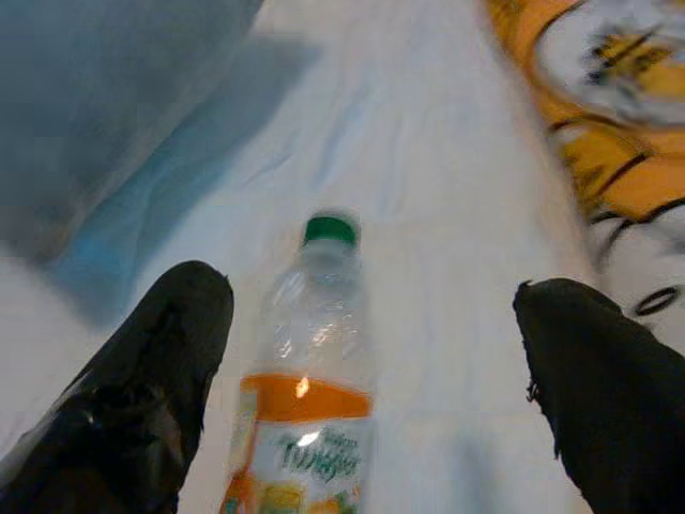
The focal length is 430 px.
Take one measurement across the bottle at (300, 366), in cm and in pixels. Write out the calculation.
True span ≈ 5.8 cm
Edge pixels: (257, 360), (375, 377)
Span in pixels = √((375 - 257)² + (377 - 360)²) = 119 px
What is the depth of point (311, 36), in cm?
36.5
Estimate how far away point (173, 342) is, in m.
0.071
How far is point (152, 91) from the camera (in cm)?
22.3
